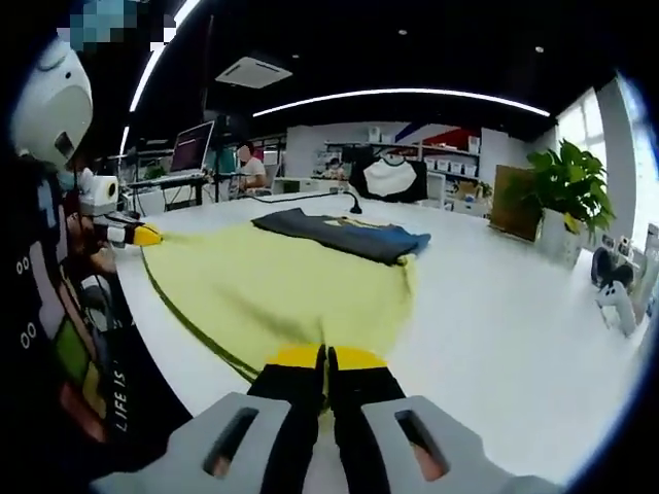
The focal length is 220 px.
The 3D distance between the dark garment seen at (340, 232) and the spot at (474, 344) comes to 0.304 m.
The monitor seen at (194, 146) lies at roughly 0.797 m from the camera.
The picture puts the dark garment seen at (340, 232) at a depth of 0.401 m.
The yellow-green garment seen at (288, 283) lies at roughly 0.214 m from the camera.
